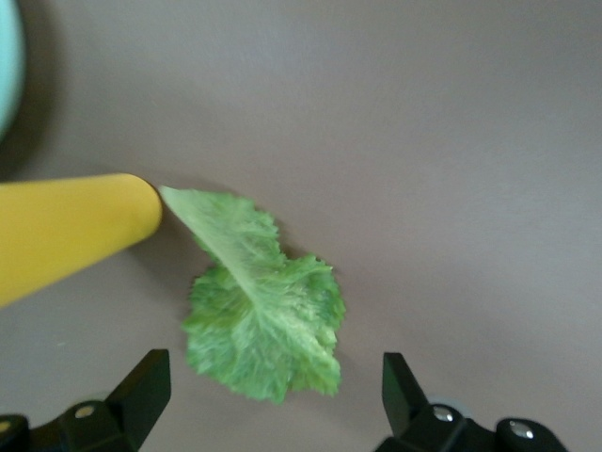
[request] If this photo were rotated 90 degrees clockwise, would the lettuce leaf be above or below the yellow mustard bottle at column 61, row 225?
[reply] below
[request] Suppose a radar at the camera lens pinged once. Would the echo off the lettuce leaf arrive after the echo off the yellow mustard bottle at column 61, row 225?
[reply] yes
[request] Rotating the picture 90 degrees counterclockwise, which would sit farther right, the yellow mustard bottle at column 61, row 225 or the lettuce leaf?
[reply] the lettuce leaf
[request] By the rule that equal-sized things look smaller with distance, which of two equal-sized objects at these positions would seem smallest, the yellow mustard bottle at column 61, row 225 or the lettuce leaf?
[reply] the lettuce leaf
[request] Is this statement true or false: the lettuce leaf is not to the left of the yellow mustard bottle at column 61, row 225?
[reply] true
